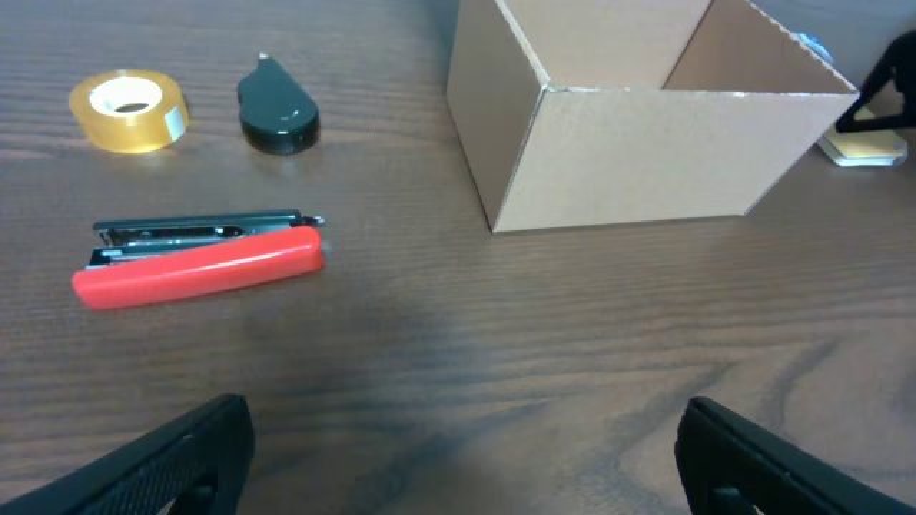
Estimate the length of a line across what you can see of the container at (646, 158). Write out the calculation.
True size ≈ 22.4 cm
Edge pixels: (452, 116), (837, 116)
Size in the image = 837 − 452 = 385 px
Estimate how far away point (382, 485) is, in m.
0.187
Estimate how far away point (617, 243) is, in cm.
29.0
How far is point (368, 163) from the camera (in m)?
0.294
